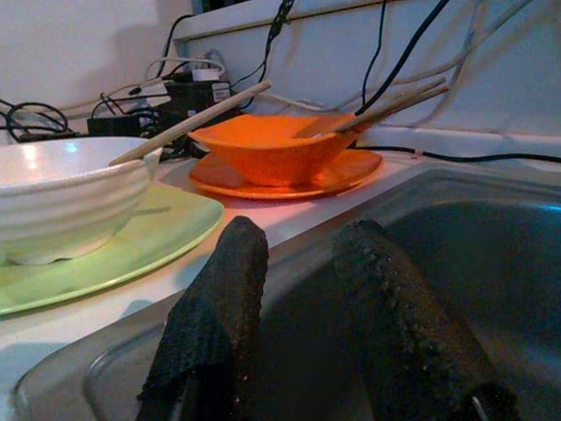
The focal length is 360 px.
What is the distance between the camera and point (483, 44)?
36.9 cm
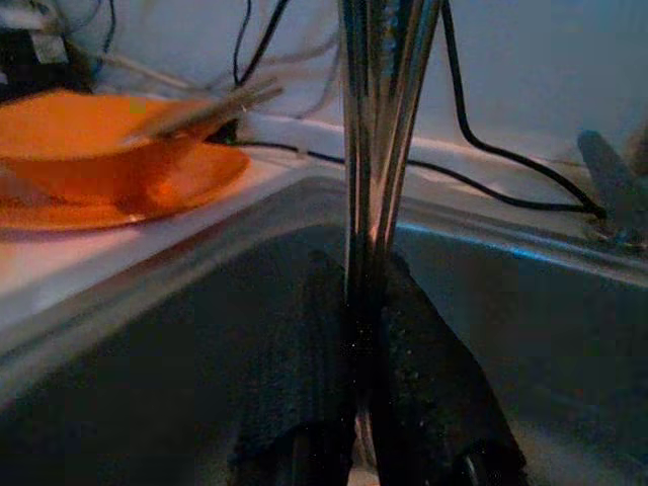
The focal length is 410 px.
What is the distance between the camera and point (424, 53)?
7.1 cm
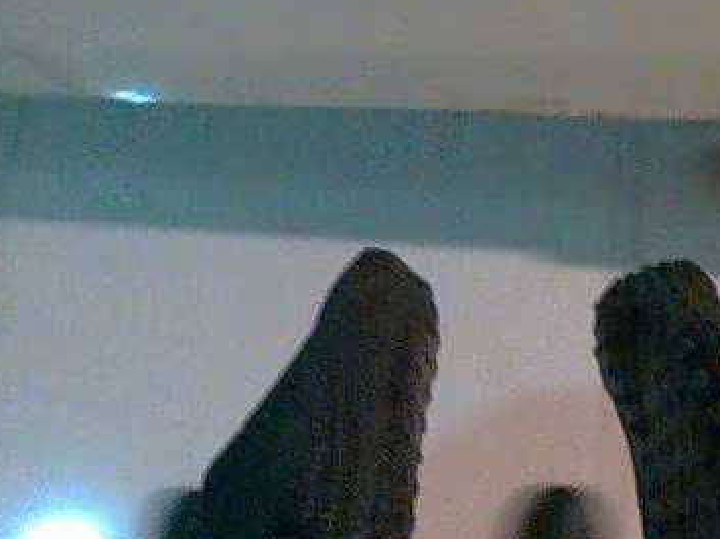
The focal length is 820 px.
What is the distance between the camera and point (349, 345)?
8.0 cm
